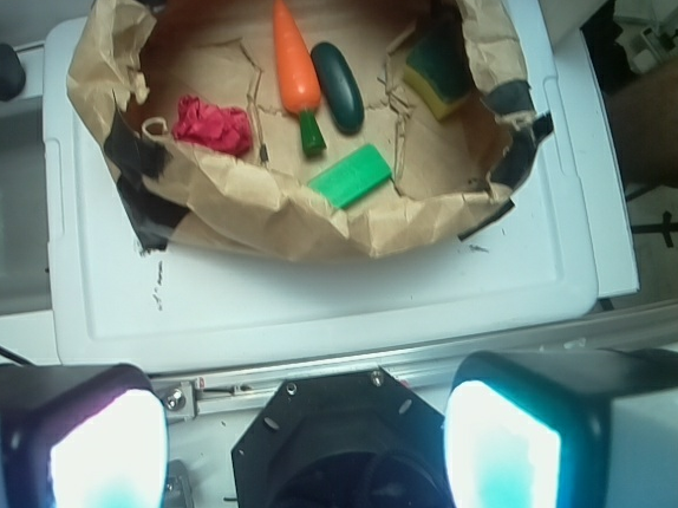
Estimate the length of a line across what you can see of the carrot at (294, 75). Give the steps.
Physical span ≈ 2.6 cm
Edge pixels: (279, 78), (314, 73)
Span in the image = sqrt((314 - 279)^2 + (78 - 73)^2) = 35 px
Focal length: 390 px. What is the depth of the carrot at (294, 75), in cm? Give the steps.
Distance from the camera = focal length * physical span / span in the image = 390 * 2.6 / 35 = 29.0 cm
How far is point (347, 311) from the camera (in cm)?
27.0
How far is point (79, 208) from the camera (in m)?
0.282
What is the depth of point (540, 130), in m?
0.170
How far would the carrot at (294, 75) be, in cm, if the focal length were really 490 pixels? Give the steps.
Distance from the camera = focal length * physical span / span in the image = 490 * 2.6 / 35 = 36.4 cm
